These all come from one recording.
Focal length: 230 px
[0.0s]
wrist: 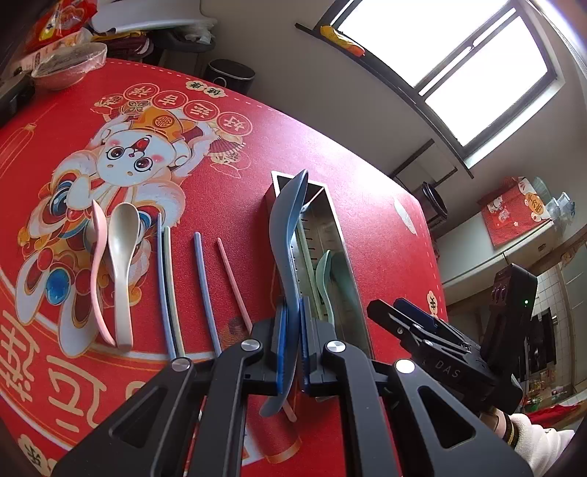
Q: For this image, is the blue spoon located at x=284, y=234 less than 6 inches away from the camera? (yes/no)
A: yes
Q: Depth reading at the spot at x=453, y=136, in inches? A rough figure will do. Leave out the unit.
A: 46
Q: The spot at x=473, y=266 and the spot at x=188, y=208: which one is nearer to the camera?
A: spot at x=188, y=208
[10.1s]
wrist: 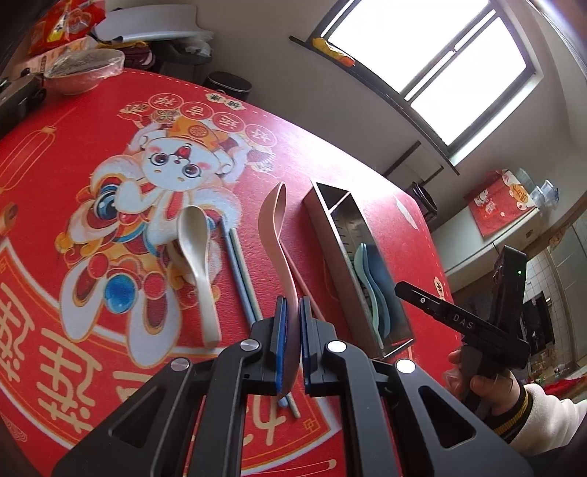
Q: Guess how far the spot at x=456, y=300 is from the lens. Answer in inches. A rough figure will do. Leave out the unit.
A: 73
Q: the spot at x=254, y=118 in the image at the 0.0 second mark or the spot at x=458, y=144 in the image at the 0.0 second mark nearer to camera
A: spot at x=254, y=118 in the image at the 0.0 second mark
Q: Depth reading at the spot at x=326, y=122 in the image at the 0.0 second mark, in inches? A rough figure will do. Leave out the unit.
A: 45
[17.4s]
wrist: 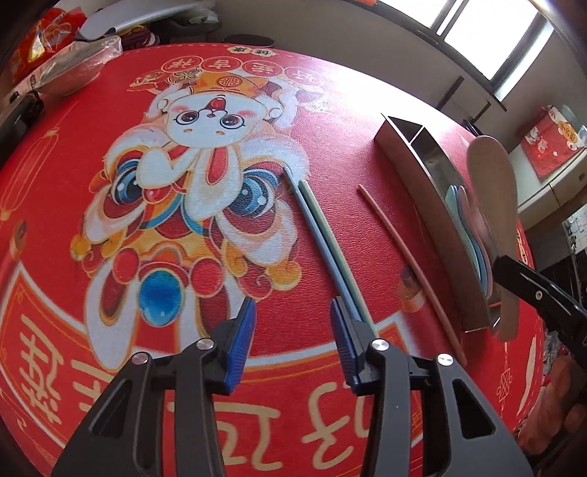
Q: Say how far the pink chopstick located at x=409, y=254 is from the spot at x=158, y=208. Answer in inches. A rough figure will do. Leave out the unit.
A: 9
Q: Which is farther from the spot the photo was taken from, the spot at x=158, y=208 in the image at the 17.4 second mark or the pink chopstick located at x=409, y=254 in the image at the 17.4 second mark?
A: pink chopstick located at x=409, y=254 in the image at the 17.4 second mark
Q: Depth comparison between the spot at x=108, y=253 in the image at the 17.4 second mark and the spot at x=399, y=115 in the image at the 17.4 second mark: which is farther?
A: spot at x=399, y=115 in the image at the 17.4 second mark
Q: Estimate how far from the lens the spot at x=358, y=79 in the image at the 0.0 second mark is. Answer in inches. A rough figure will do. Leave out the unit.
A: 35
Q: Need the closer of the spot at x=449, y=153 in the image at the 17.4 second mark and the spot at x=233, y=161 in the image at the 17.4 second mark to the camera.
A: spot at x=233, y=161 in the image at the 17.4 second mark
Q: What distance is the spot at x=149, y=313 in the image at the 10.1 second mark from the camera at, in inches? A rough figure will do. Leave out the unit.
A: 7
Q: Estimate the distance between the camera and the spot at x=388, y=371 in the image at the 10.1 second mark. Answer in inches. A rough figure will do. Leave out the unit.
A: 3
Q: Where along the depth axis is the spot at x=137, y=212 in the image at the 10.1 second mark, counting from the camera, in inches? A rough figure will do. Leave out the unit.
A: 8
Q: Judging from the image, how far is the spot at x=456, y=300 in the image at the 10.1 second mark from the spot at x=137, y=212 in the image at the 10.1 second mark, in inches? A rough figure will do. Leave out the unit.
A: 102
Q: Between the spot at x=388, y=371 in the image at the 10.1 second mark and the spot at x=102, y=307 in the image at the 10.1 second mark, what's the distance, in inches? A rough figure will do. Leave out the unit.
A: 9
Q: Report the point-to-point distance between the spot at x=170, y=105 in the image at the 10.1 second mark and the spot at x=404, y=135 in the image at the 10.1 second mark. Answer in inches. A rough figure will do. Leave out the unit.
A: 54
